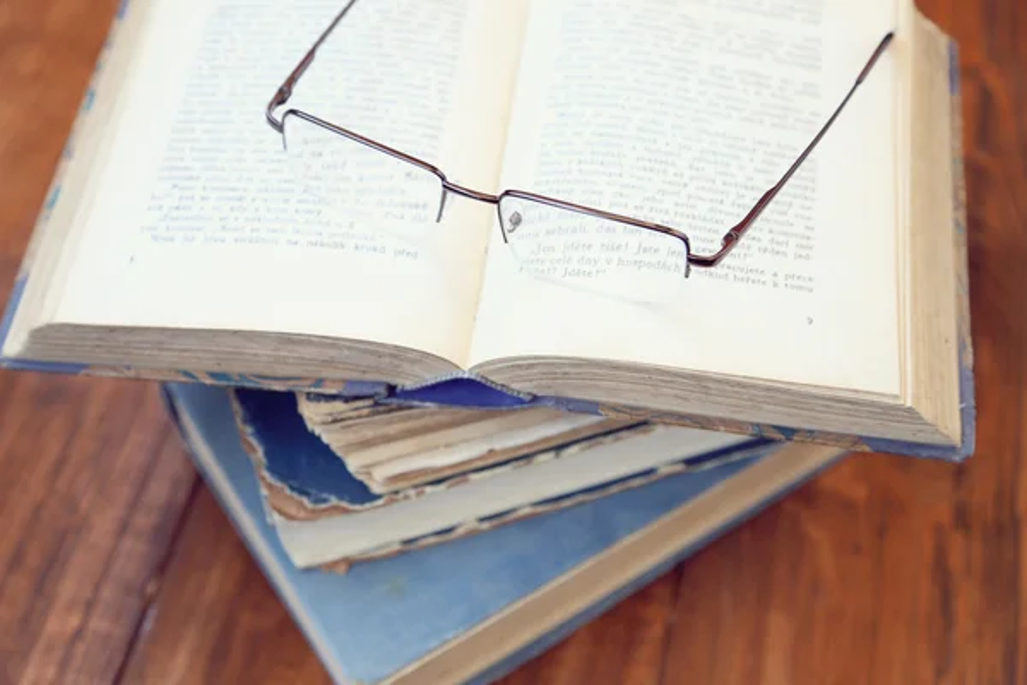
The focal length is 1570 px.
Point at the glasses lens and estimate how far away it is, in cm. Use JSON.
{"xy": [593, 250], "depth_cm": 43.4}
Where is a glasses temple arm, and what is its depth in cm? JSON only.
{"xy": [788, 173], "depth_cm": 44.8}
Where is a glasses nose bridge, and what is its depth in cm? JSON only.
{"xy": [466, 194], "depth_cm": 44.6}
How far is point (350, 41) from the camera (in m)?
0.474
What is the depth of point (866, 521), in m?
0.521
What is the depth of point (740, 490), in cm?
50.8
